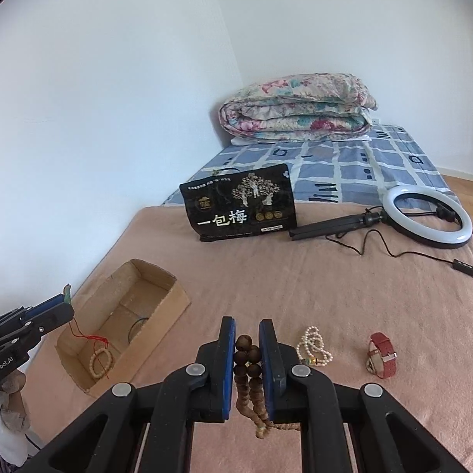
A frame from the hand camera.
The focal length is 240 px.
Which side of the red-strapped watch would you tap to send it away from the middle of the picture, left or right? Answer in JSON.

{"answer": "left"}

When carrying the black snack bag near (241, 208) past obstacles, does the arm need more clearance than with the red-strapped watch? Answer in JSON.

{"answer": "yes"}

